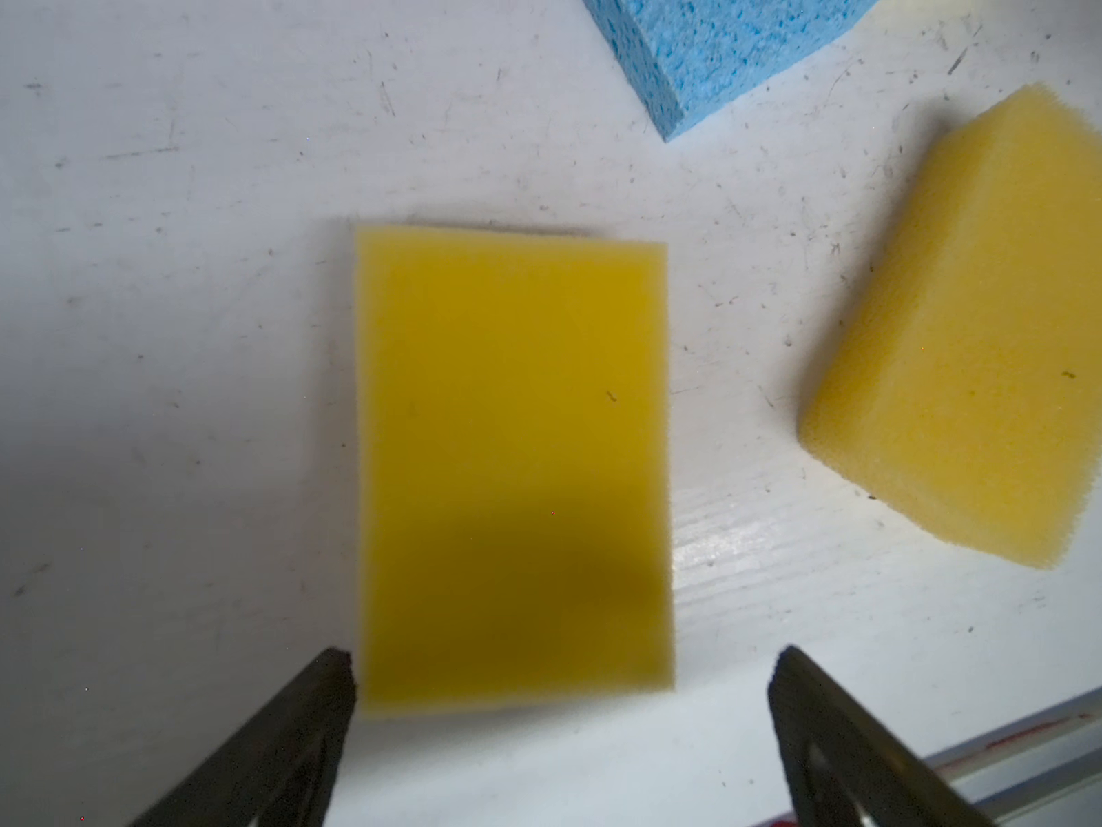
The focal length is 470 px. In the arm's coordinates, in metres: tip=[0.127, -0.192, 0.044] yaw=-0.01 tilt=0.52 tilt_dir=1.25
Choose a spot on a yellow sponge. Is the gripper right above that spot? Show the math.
Yellow sponge: pixel (512, 331)
Going straight down, the gripper lands at: (551, 646)
Error right in the image ≈ -0.009 m
Error up in the image ≈ 0.067 m
Image right, in the arm's axes = (cos(yaw), sin(yaw)) = (cos(-0.01), sin(-0.01)) = (1.000, -0.010)
Image up, in the arm's axes = (-sin(yaw), cos(yaw)) = (0.010, 1.000)
Move = error right · image right + error up · image up = -0.009 · (1.000, -0.010) + 0.067 · (0.010, 1.000) = (-0.008, 0.067) m
Goal = tip + move = (0.127, -0.192) + (-0.008, 0.067) = (0.119, -0.125) m
Distance to move = √((-0.008)² + 0.067²) = 0.067 m
Lined up (within 0.02 m)? 0.067 ≥ 0.02, so no
